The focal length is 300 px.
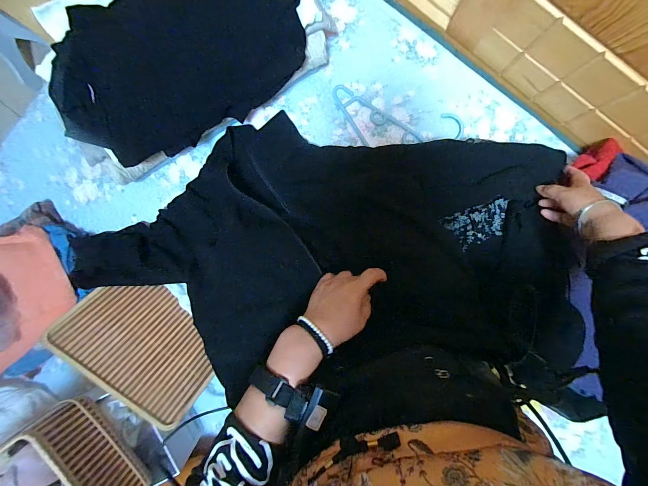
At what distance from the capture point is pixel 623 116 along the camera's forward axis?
0.485 m

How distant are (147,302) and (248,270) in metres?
0.242

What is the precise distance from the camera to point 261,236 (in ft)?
1.688

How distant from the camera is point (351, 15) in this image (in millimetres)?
585

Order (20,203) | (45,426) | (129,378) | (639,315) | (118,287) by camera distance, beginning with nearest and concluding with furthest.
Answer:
(639,315)
(45,426)
(129,378)
(118,287)
(20,203)

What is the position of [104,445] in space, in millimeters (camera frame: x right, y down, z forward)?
(-348, 320, 471)

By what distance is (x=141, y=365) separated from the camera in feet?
1.732

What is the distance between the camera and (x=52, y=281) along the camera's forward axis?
1.996 ft

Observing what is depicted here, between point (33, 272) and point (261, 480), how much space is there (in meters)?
0.601

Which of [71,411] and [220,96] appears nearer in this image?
[71,411]

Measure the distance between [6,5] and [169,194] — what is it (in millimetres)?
335

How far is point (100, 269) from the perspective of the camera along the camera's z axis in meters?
0.560

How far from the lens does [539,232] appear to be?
480 mm

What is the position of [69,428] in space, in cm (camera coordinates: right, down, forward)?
(-37.8, 27.7, 44.3)

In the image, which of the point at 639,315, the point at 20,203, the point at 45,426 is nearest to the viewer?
the point at 639,315

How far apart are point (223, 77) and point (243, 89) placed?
1.56 inches

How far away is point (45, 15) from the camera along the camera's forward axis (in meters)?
0.472

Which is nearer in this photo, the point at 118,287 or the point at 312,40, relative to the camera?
the point at 312,40

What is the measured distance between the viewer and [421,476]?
0.194 m

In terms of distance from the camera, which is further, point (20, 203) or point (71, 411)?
point (20, 203)

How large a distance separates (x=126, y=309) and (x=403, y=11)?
30.63 inches

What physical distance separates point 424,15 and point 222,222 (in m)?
0.558

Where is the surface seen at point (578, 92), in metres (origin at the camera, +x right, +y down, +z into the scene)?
(0.427, -0.252, 0.500)
